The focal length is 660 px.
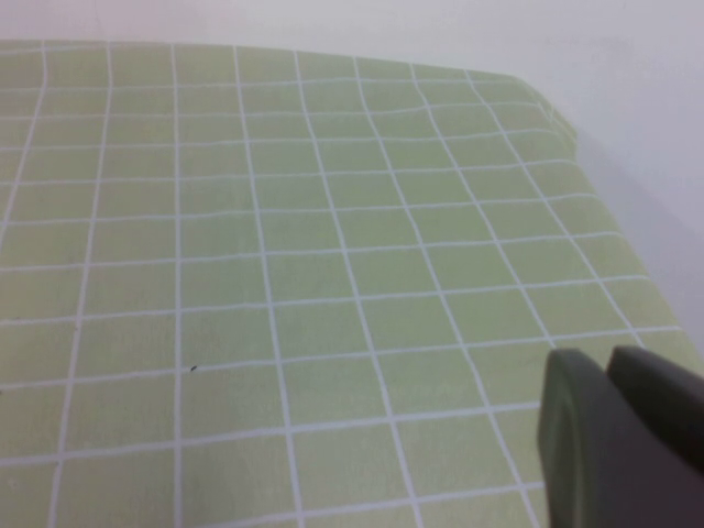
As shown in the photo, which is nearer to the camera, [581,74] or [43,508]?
[43,508]

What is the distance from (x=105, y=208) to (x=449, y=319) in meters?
0.215

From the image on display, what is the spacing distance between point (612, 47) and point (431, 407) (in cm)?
37.3

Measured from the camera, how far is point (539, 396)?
32.6 centimetres

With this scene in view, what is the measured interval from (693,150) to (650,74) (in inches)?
3.57

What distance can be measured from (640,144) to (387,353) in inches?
15.02

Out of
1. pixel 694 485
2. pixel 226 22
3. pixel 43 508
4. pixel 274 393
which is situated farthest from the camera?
pixel 226 22

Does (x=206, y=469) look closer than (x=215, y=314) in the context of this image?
Yes

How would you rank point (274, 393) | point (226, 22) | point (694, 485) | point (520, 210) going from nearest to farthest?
point (694, 485)
point (274, 393)
point (520, 210)
point (226, 22)

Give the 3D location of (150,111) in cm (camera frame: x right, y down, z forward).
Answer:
(-13.9, -11.6, 48.1)

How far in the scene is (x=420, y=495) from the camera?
0.282m

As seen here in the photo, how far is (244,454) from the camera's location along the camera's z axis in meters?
0.288

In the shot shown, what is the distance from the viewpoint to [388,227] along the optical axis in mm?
407

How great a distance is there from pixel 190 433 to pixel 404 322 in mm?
124

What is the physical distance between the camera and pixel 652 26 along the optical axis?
20.58 inches

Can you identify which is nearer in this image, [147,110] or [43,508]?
[43,508]

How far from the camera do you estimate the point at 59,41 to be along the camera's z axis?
535mm

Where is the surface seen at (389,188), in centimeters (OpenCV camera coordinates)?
(3.1, -5.5, 43.6)

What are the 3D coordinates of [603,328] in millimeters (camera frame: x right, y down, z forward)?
(142, 31, 362)

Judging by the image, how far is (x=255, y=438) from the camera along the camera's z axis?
0.295m

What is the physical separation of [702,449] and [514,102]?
1.602 ft

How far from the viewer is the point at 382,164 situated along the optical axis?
0.456 meters

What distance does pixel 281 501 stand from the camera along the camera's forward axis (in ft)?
0.902
